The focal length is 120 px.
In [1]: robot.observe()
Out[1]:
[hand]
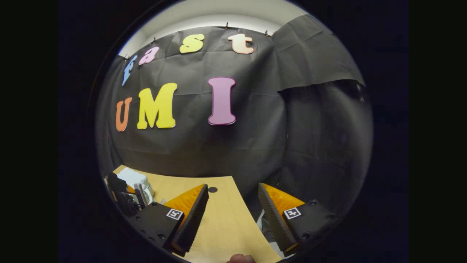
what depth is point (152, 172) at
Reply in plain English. Roughly 27.9 inches from the viewpoint.
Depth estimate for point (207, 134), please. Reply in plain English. 28.2 inches from the camera.
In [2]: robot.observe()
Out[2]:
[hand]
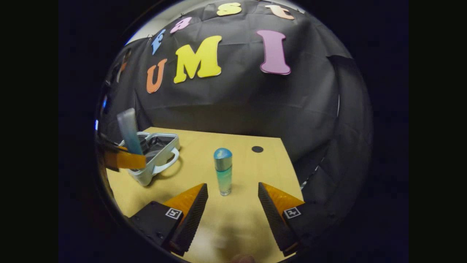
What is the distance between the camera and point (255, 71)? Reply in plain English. The depth is 21.0 inches.
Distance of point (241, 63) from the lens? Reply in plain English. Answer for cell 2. It's about 20.4 inches away.
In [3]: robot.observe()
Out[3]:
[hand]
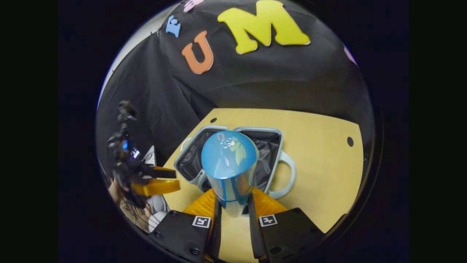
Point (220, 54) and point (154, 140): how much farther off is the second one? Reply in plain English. Roughly 23.2 inches farther from the camera.
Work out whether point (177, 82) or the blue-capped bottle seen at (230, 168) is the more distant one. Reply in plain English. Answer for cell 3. Point (177, 82).
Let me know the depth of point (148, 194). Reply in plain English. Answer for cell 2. Roughly 11.1 inches from the viewpoint.
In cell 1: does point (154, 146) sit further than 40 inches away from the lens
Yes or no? no
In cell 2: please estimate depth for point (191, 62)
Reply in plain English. Close to 21.4 inches.
